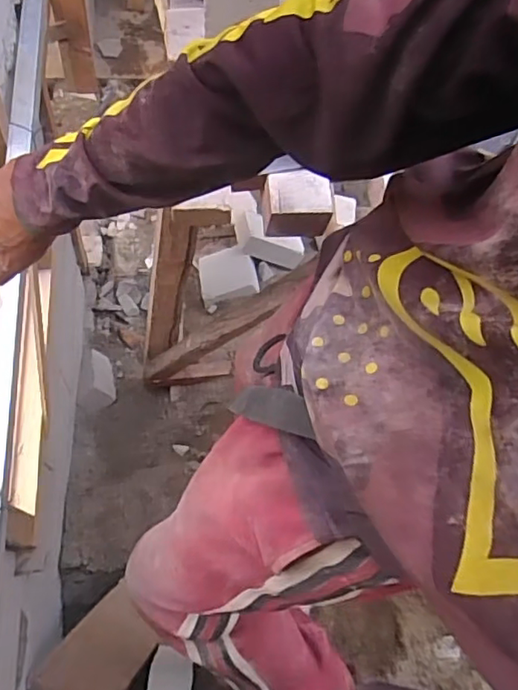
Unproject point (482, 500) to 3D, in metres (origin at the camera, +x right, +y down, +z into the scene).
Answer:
(0.103, 0.069, 0.305)

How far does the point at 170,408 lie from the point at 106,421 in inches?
7.63

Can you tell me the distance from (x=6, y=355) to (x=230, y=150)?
0.404 meters

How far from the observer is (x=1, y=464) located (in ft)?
1.976

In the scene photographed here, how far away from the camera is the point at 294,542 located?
52.8 centimetres

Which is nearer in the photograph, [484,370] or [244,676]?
[484,370]

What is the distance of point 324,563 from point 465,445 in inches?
10.40

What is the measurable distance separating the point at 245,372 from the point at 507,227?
672 mm

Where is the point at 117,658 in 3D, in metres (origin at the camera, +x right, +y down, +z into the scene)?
(-0.252, 0.522, 1.070)

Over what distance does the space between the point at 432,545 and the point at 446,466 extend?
39 mm

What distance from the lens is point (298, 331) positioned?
49.7cm

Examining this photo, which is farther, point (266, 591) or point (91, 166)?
point (266, 591)

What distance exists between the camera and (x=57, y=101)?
2.124 m

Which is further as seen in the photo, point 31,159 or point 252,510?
point 252,510

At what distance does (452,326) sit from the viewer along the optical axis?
302mm

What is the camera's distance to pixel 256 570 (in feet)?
1.939

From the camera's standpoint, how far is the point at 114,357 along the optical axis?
175.2cm

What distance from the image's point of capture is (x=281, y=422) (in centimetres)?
51.1

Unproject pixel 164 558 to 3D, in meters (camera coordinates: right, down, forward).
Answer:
(-0.110, 0.230, 0.686)

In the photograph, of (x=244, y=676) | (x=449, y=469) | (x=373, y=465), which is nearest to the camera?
(x=449, y=469)

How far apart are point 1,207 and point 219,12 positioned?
0.911 feet

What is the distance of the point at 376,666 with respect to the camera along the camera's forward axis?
1.132m

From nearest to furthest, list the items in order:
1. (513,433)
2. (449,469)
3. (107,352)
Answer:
1. (513,433)
2. (449,469)
3. (107,352)
